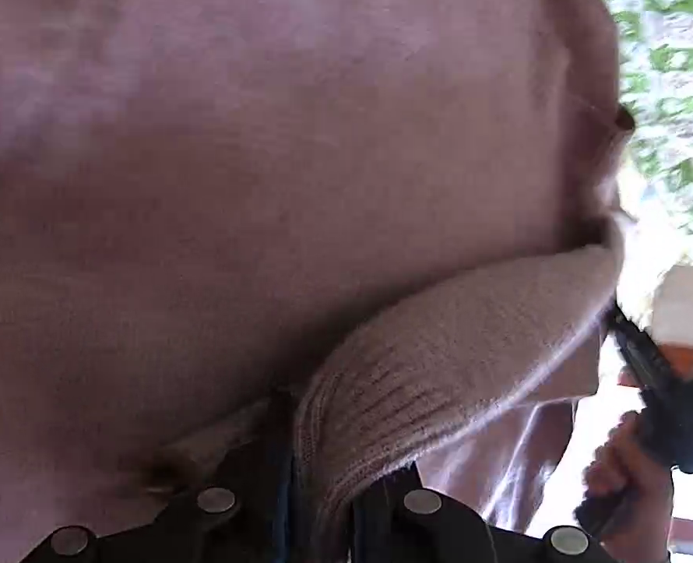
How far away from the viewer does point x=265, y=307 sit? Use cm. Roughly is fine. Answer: 12
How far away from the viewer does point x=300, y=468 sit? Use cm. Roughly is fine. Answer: 9
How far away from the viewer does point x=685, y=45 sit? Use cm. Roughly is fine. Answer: 22
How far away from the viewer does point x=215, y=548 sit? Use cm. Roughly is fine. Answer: 7
